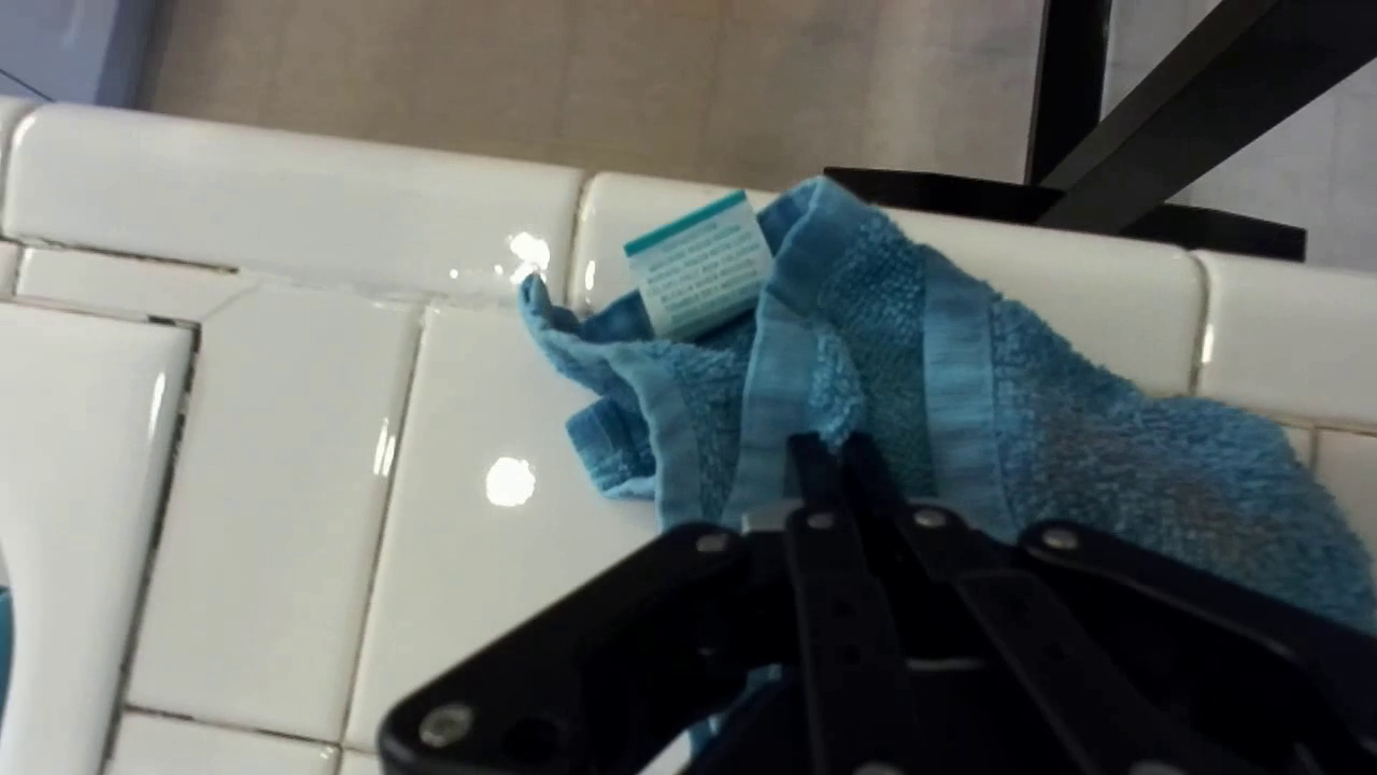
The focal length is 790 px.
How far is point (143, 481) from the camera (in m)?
0.201
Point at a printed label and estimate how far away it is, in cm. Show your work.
Position in the image: (698, 263)
Opposite edges: (642, 300), (765, 240)
Size in pixels = √((765 − 642)² + (300 − 240)²) = 137 px
True size ≈ 3.1 cm
Depth = focal length × true size ÷ size in pixels = 790 × 3.1 ÷ 137 = 17.9 cm
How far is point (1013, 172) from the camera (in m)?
1.157
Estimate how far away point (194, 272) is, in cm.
20.9
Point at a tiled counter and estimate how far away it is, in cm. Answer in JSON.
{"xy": [269, 505], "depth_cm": 20.0}
